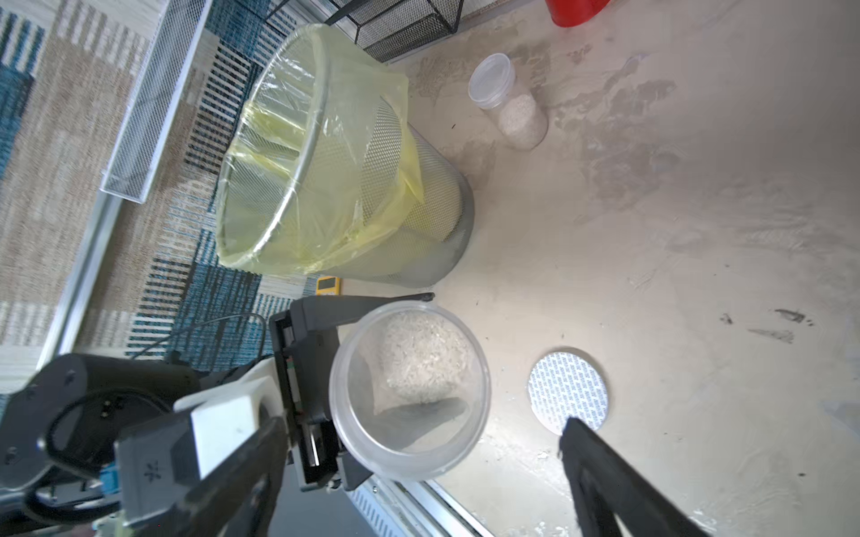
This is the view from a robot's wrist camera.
What advance is still needed to bring the fingertips level with the small jar near (x=500, y=94)?
0.329 meters

quick check: the small jar near (x=500, y=94) left or right of the tool tip
Right

